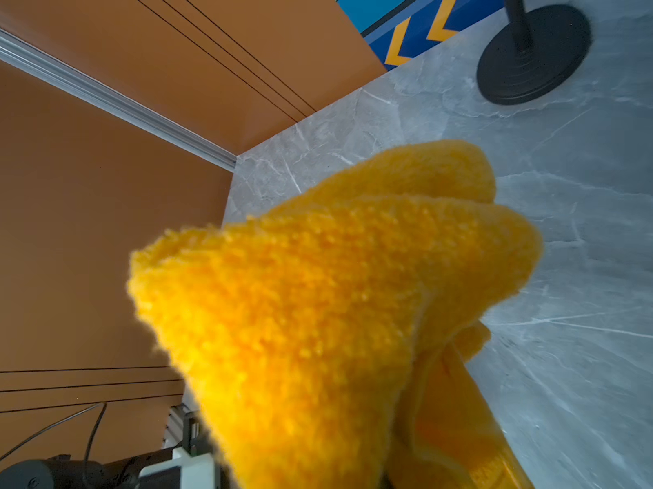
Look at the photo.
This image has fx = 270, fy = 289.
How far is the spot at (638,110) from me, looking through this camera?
The spot at (638,110) sits about 25.9 cm away.

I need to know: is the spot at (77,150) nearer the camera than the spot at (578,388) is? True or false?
False.

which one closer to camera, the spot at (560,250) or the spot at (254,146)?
Closer: the spot at (560,250)

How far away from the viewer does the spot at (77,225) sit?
Maybe 67.3 cm.

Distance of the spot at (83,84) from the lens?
Somewhere near 66.7 cm.

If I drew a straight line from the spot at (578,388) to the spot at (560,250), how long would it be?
It's about 11.9 cm.

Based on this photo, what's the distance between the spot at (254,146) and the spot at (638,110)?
Roughly 79.8 cm in a straight line.

